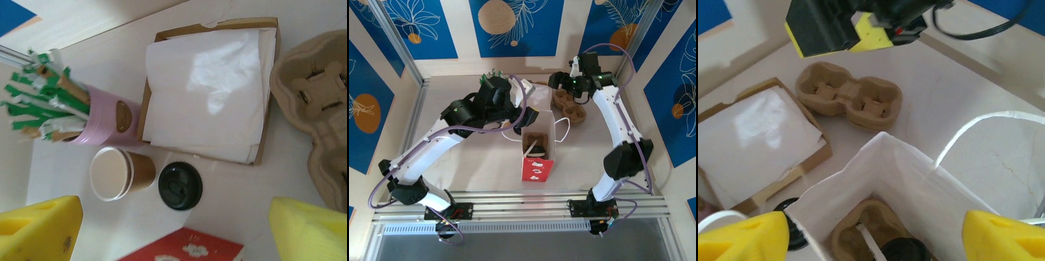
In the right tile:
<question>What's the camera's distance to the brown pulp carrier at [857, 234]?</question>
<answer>16.2 in</answer>
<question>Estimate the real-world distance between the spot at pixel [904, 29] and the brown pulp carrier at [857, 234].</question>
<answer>12.5 in</answer>
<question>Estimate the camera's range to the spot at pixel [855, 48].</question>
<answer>12.3 in</answer>
